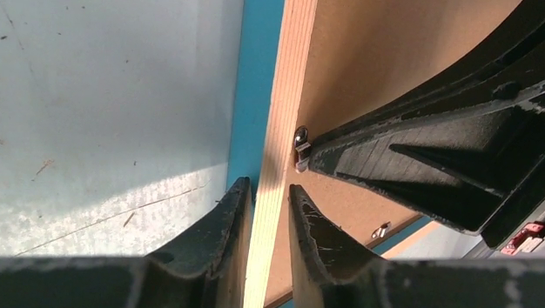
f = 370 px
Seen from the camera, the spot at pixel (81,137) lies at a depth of 11.3 cm.
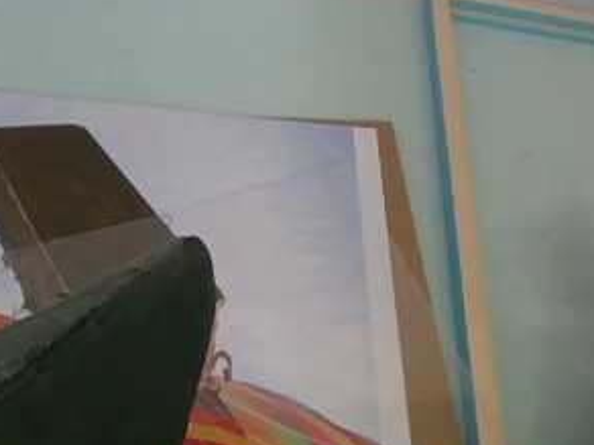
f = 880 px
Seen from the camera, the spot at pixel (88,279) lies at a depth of 53.0 cm.
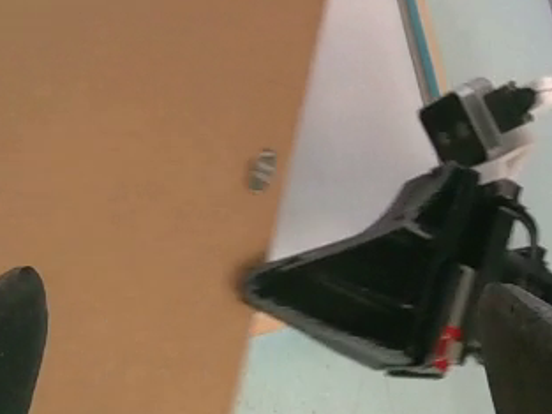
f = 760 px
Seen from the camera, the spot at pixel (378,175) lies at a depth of 59.1 cm.
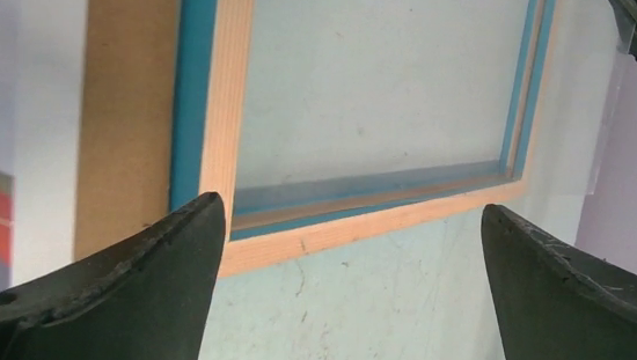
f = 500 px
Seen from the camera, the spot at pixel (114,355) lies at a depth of 8.9 cm.
